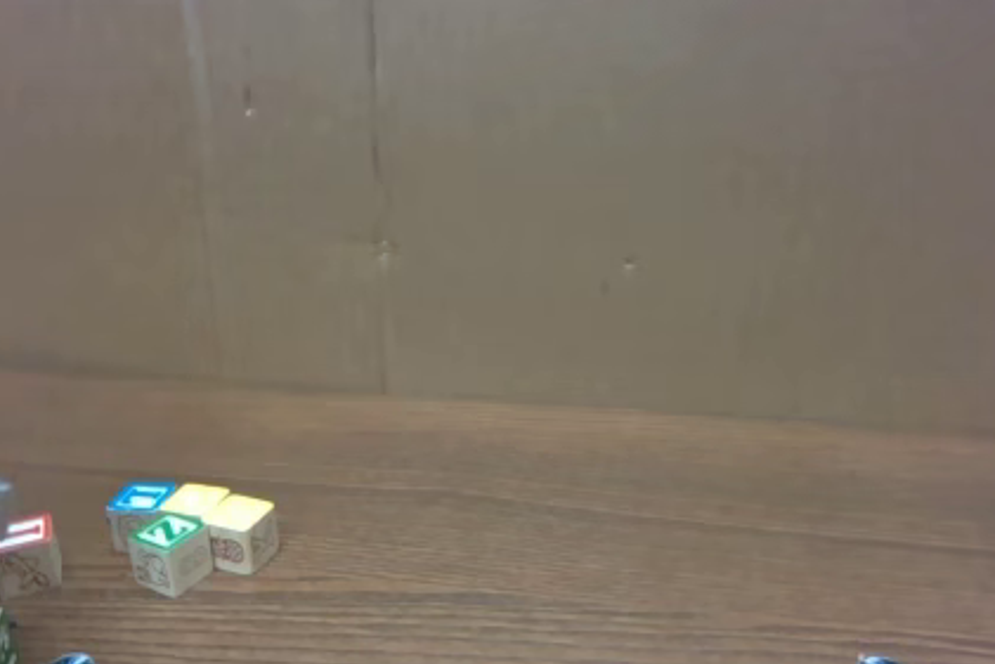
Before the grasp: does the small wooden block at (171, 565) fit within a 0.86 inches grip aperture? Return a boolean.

false

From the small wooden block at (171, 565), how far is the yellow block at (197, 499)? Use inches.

around 1.9 inches

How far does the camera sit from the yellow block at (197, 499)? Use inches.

around 17.1 inches

